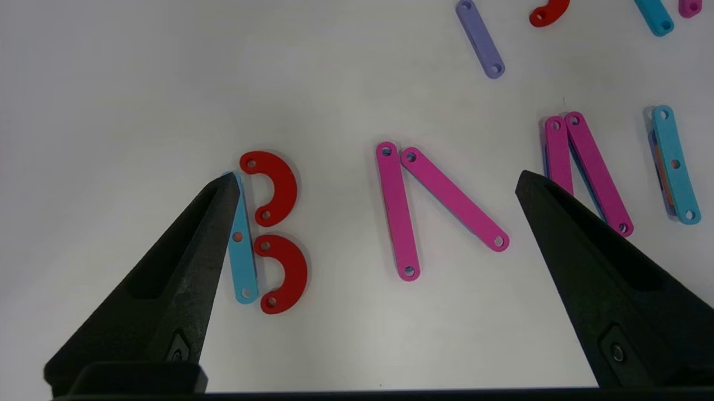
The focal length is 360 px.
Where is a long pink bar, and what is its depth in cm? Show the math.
Position in the image: (430, 176)
Edge pixels: (403, 150), (505, 248)
Apparent size = √((505 - 403)² + (248 - 150)²) = 141 px
Actual size ≈ 13.3 cm
Depth = focal length × actual size / apparent size = 360 × 13.3 / 141 = 34.0 cm
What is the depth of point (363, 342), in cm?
32.8
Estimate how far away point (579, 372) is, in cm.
33.2
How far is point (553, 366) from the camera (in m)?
0.331
